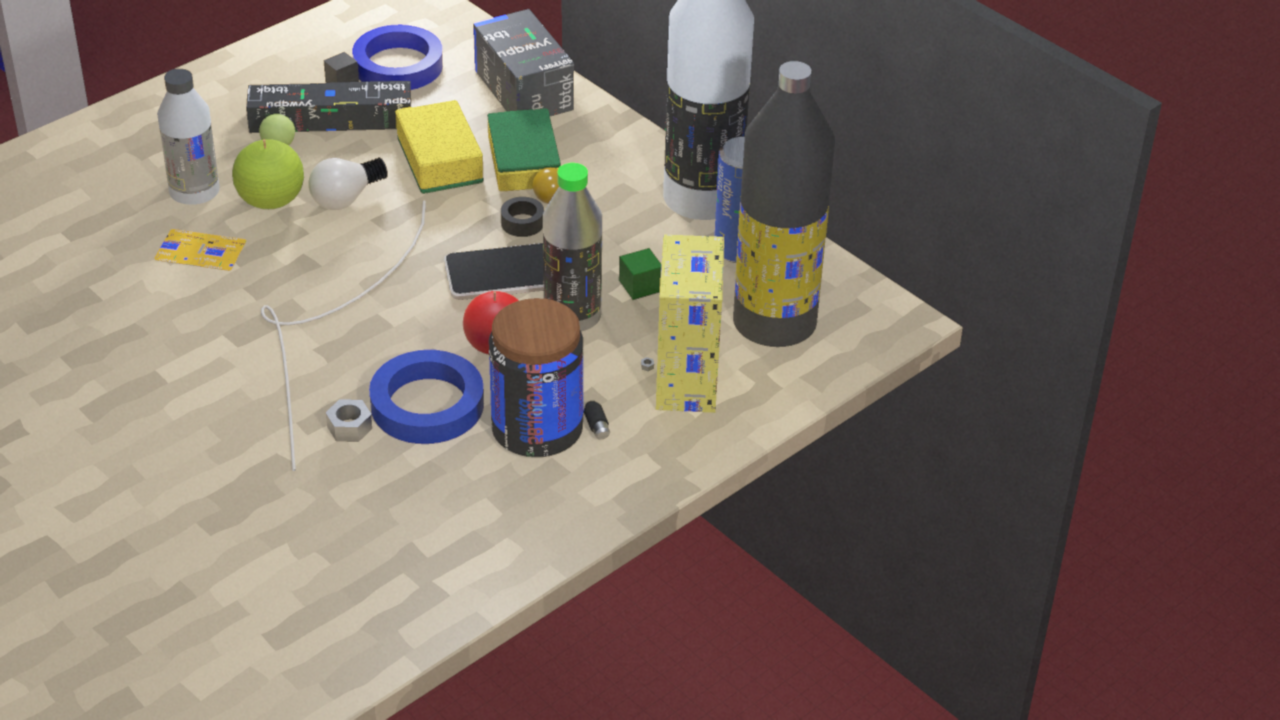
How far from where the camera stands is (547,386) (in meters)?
2.060

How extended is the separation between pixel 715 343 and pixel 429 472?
0.301 m

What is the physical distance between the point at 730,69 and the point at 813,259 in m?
0.235

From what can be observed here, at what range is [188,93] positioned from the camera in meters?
2.338

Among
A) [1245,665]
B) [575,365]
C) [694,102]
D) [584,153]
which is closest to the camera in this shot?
[575,365]

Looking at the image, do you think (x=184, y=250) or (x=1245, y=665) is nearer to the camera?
(x=184, y=250)

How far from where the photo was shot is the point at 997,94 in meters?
2.468

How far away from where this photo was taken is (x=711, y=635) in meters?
3.192

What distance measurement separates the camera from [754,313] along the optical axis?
88.04 inches

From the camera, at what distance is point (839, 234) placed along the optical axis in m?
2.799

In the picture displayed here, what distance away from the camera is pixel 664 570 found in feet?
10.779

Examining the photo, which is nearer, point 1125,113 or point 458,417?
point 458,417

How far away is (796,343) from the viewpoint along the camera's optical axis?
2.260m

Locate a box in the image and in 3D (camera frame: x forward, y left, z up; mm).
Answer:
(689,323), at (2104, -47, 35)

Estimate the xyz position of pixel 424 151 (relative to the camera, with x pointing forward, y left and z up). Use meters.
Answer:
(2.427, 0.238, 0.230)

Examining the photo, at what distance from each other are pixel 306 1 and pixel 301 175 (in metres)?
2.121

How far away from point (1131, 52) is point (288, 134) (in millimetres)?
2349

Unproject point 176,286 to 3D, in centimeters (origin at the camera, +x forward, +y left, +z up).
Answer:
(230.8, 48.6, 7.7)
